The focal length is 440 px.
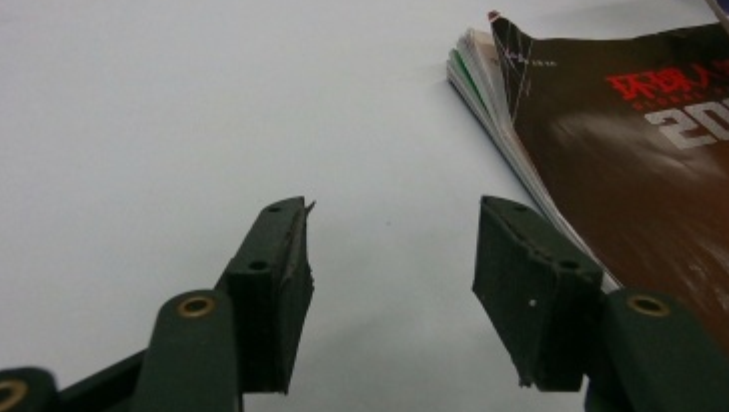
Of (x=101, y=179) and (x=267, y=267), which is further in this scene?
(x=101, y=179)

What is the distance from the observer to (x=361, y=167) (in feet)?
0.57

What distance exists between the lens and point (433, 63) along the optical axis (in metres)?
0.23

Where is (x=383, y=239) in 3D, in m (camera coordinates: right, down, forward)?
(0.006, 0.011, 0.149)

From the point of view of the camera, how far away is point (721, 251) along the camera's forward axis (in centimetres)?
14.1

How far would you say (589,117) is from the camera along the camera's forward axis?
7.28 inches

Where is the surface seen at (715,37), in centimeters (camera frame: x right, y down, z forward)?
(18.4, -8.9, 22.7)

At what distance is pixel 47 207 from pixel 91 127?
0.05m

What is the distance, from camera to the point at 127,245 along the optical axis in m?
0.15

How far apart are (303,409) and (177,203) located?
0.294 ft

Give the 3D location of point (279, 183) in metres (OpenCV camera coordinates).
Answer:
(-0.033, -0.009, 0.167)

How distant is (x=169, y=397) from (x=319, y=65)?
199 mm

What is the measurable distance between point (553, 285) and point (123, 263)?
0.431 feet

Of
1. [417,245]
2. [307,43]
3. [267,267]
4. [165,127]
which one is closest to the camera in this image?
[267,267]

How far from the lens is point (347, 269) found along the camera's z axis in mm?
141

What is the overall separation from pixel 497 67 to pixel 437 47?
6.1cm

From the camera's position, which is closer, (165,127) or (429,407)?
(429,407)

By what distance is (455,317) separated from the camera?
130 mm

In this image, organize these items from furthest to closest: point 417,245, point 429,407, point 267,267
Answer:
point 417,245 > point 429,407 > point 267,267

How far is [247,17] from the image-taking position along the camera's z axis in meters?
0.26

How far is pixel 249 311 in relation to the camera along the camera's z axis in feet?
0.23

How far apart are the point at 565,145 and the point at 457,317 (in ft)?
0.29

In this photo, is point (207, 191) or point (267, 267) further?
point (207, 191)
